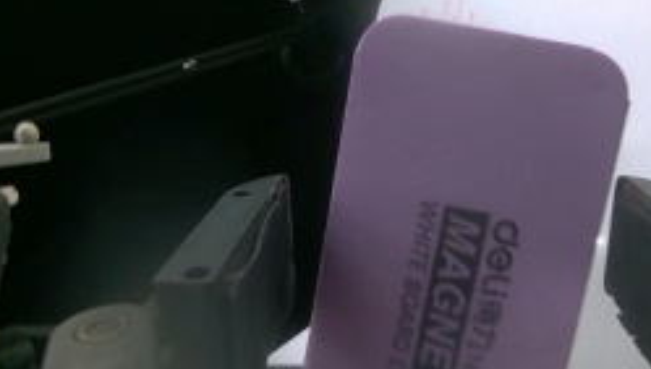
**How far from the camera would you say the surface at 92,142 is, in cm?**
116.2 centimeters

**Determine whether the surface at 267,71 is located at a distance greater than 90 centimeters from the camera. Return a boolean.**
true

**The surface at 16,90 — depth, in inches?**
42.8 inches

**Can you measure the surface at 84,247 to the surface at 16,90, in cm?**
31.5 centimeters

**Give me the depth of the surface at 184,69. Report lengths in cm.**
121.4 centimeters

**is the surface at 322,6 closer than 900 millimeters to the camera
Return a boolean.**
false

